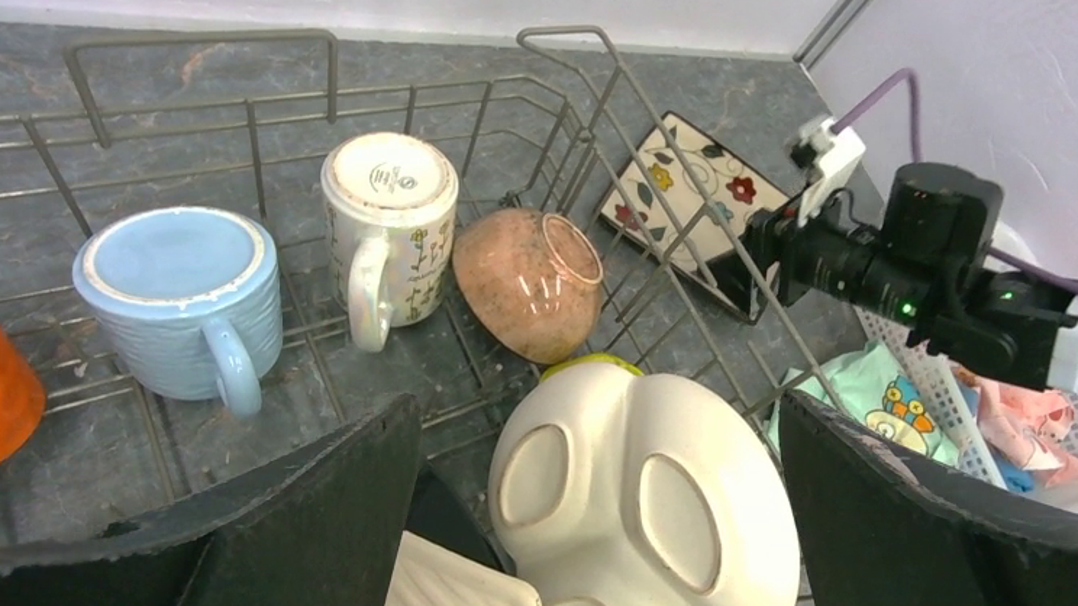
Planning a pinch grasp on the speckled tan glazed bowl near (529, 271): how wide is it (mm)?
roughly 118 millimetres
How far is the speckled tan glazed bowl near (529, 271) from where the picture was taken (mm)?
The camera is 440 millimetres from the speckled tan glazed bowl near (529, 271).
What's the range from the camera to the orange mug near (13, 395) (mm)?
Looks like 338 millimetres.
